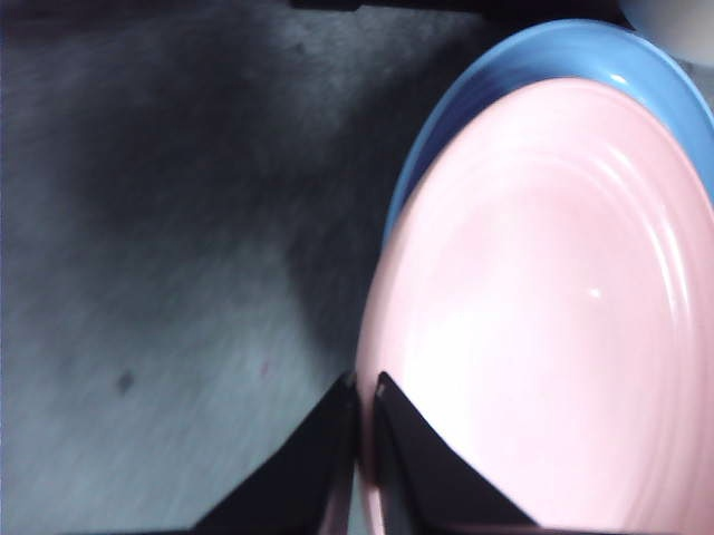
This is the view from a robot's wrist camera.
(1) Which is nearest the camera out of the point at (x=498, y=118) and the point at (x=685, y=130)? Tell me briefly.
Solution: Should be the point at (x=498, y=118).
(2) How far are the point at (x=472, y=406) and the point at (x=685, y=130) from each other, in cm? Tell me briefly.
Solution: ~17.8cm
(3) Tell me the distance from the viewpoint to the point at (x=402, y=156). Report lengths in cm. Answer in a sentence.
Solution: It's 19.7cm away.
